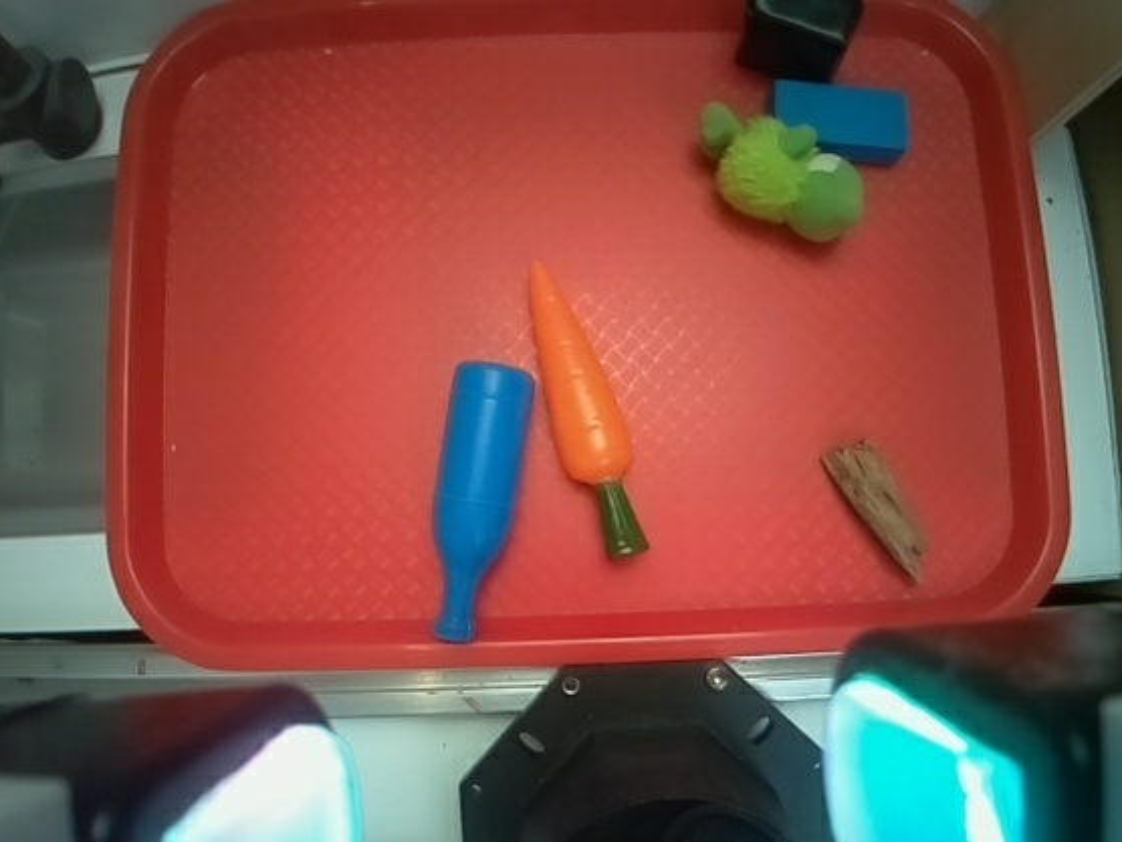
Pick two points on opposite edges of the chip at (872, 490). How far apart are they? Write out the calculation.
Physical span ≈ 6.2 cm
Edge pixels: (839, 446), (922, 558)
Span in the image = √((922 - 839)² + (558 - 446)²) = 139 px
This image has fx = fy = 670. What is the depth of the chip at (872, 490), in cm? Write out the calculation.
Depth = focal length × physical span / span in the image = 670 × 6.2 / 139 = 29.9 cm
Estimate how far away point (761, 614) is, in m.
0.29
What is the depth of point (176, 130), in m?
0.30
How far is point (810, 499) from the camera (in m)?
0.30
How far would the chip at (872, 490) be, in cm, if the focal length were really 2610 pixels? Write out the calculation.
Depth = focal length × physical span / span in the image = 2610 × 6.2 / 139 = 116.4 cm
